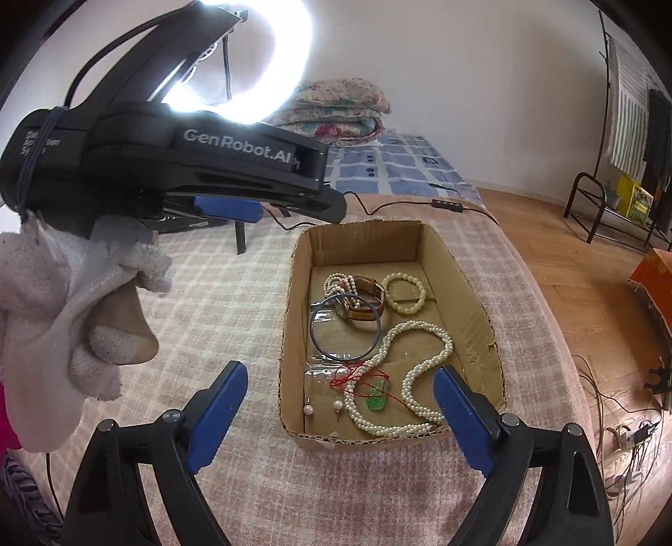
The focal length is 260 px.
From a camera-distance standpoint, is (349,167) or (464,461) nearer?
(464,461)

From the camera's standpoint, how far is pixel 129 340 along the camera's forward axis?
7.8 cm

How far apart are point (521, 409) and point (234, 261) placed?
1.427ft

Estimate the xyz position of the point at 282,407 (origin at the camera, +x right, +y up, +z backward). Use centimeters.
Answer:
(-3.8, -7.9, -16.3)

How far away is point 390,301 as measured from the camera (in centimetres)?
29.6

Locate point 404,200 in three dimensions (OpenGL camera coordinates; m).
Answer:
(0.141, 0.196, -0.518)

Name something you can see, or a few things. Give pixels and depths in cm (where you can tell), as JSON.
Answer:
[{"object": "bead bracelet", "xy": [405, 292]}, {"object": "shallow cardboard box", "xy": [467, 292], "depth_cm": 23.5}, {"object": "blue bangle", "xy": [345, 330]}, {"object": "green pendant", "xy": [372, 393], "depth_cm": 21.7}, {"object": "brown watch", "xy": [361, 289]}, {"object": "long pearl necklace", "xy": [424, 366]}]

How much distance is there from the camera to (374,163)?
0.795m

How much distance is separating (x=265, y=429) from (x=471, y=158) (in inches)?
69.50

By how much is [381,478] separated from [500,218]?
1.410 metres

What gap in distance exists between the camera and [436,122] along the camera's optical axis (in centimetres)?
122.7

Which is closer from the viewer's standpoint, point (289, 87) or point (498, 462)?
point (498, 462)

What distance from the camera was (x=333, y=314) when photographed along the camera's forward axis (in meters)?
0.295

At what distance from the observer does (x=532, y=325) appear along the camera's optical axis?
0.826 ft

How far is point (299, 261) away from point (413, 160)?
79.1 cm

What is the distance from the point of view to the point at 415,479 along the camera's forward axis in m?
0.164

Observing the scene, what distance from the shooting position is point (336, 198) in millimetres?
137

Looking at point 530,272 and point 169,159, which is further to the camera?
point 530,272
